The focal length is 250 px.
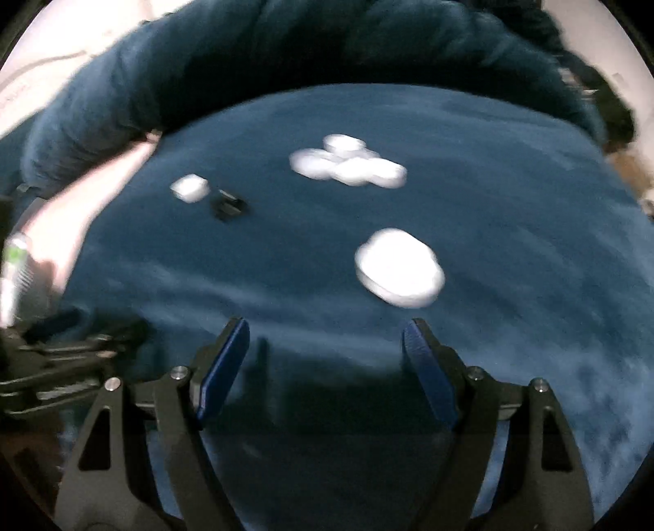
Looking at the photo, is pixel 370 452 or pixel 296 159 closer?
pixel 370 452

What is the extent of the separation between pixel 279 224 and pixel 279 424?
0.496ft

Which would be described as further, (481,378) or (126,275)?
(126,275)

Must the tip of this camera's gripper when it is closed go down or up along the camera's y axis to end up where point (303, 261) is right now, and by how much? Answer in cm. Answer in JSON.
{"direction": "up", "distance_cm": 4.0}

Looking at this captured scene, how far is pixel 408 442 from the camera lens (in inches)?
4.30

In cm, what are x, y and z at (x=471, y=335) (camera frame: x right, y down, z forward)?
(9.1, 4.3, 13.6)

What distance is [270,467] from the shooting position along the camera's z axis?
0.11 m

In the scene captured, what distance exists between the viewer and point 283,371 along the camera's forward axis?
14.2 cm

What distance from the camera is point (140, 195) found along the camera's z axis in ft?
0.89

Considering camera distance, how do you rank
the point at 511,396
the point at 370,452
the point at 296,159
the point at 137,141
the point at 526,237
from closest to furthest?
the point at 511,396, the point at 370,452, the point at 526,237, the point at 296,159, the point at 137,141

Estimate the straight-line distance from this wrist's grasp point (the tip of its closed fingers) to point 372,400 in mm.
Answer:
46

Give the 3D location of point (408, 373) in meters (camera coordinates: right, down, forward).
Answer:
(0.048, 0.062, 0.132)

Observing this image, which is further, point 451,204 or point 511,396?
point 451,204

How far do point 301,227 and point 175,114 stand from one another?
44.9cm

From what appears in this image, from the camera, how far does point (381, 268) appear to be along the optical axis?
0.15 m

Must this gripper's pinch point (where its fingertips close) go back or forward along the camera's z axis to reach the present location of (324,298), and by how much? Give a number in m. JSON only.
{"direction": "forward", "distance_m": 0.036}

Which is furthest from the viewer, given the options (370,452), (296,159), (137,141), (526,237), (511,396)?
(137,141)

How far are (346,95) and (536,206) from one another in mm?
376

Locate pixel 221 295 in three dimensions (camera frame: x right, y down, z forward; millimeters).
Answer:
(-77, 22, 174)

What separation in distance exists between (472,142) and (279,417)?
0.39 meters

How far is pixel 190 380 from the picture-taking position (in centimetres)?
7.3

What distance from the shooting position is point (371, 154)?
0.27m

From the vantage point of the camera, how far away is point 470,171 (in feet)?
0.80

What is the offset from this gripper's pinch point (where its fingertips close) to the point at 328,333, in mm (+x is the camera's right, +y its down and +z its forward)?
(0, 5, 24)

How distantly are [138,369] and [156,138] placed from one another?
492 mm

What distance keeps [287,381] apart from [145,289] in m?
0.15

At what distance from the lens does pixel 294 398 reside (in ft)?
0.43
